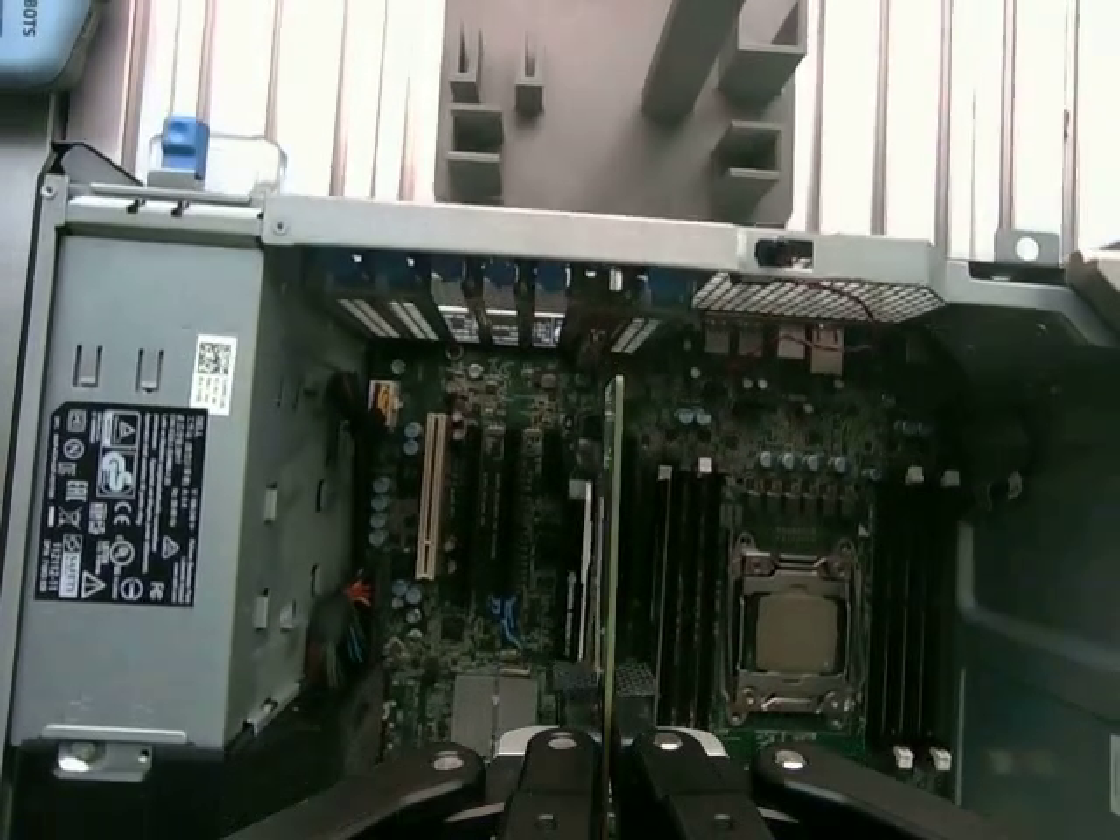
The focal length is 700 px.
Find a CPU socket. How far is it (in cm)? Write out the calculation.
Pixel: (795, 620)
Opposite edges: (792, 713), (796, 556)
Size in the image = √((796 - 792)² + (713 - 556)²) = 157 px
Real size ≈ 8.4 cm
Distance from the camera = focal length × real size / size in the image = 700 × 8.4 / 157 = 37.5 cm
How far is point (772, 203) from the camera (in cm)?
40.3
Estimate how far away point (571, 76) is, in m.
0.400
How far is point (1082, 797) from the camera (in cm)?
28.9
